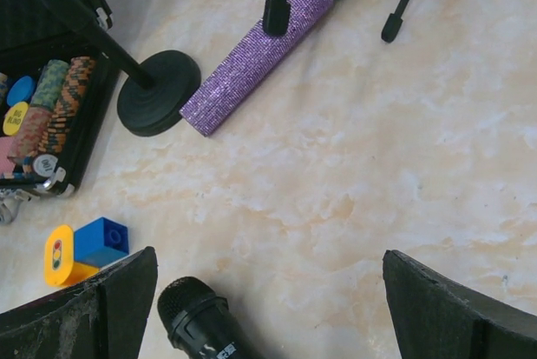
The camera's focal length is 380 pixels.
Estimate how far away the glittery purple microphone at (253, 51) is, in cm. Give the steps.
True size: about 3.9 cm
Edges: (241, 40), (271, 69)
Apparent size = sqrt((271 - 241)^2 + (69 - 40)^2) = 42 px
Distance = focal length * true size / apparent size = 380 * 3.9 / 42 = 35.3 cm
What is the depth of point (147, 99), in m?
0.414
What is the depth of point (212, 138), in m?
0.378
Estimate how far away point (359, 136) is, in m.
0.312
